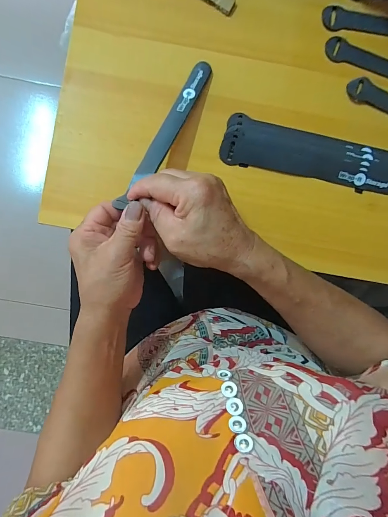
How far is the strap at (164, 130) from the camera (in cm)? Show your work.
Edge pixels: (209, 64), (120, 210)
Physical size: about 17.5 cm
Size in pixels = sqrt((209 - 120)^2 + (210 - 64)^2) = 171 px
Focal length: about 300 px
Distance from the camera = focal length * physical size / size in pixels = 300 * 17.5 / 171 = 30.7 cm
